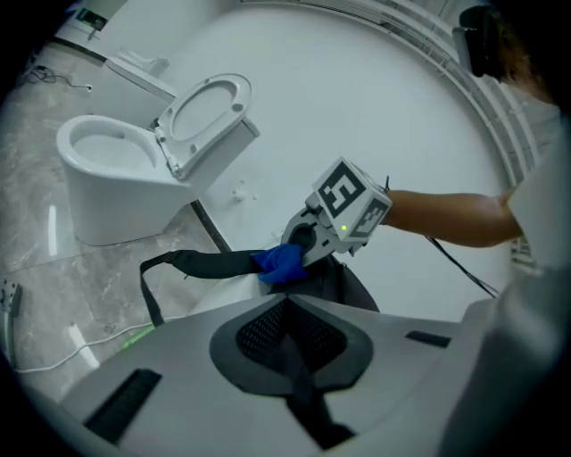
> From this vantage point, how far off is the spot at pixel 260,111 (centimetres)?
It's about 78.8 cm away.
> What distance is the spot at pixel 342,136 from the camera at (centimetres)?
It's roughly 71.6 cm from the lens.
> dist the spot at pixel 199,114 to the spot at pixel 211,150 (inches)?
I'd say 7.1 in.
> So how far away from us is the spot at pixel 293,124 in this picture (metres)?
Close to 0.765 m.
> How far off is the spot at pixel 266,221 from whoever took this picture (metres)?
0.871 m or so.
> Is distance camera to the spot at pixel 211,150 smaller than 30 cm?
no
